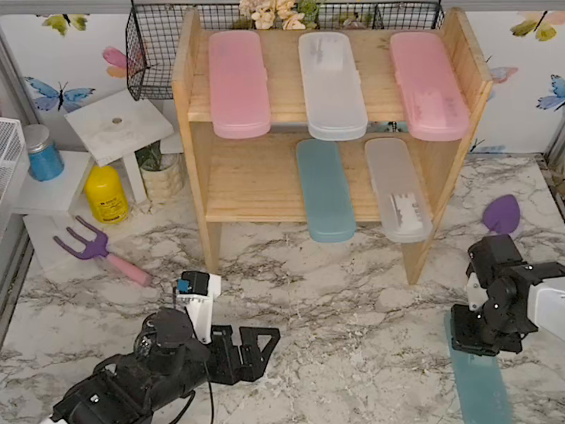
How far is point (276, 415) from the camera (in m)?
0.867
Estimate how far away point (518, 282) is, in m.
0.657
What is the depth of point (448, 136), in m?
0.656
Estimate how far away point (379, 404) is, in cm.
87.9
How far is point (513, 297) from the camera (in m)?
0.659
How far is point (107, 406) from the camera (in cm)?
56.2
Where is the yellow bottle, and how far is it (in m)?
(105, 197), 1.035 m
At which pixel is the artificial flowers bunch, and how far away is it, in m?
(266, 8), 0.839 m
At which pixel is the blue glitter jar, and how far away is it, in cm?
(46, 161), 95.9 cm
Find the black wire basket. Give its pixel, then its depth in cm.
(154, 8), 94.3 cm
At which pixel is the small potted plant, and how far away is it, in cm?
(162, 174), 109.1 cm
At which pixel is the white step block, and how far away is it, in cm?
(43, 205), 96.7 cm
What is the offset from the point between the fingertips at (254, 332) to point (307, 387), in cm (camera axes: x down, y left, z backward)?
12.4, -8.4, -12.7
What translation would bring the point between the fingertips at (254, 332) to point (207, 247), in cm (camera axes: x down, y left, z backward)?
-11.0, 8.9, -16.0
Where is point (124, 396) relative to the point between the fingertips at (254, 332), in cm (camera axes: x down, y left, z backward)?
3.2, 13.9, 17.1
